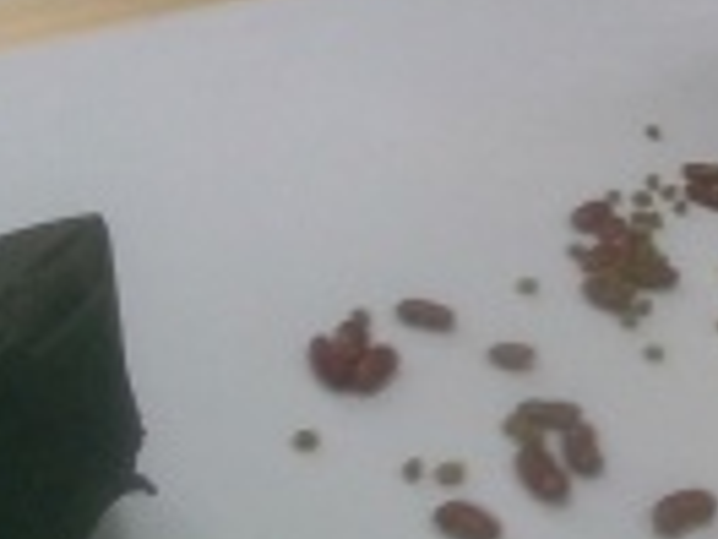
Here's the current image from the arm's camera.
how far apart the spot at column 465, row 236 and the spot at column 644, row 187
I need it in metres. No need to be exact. around 0.07 metres
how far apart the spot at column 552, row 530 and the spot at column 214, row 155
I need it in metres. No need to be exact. around 0.18 metres
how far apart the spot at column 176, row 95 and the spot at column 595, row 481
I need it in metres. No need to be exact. around 0.22 metres
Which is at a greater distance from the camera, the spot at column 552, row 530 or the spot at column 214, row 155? the spot at column 214, row 155
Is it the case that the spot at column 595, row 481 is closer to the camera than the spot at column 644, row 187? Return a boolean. true
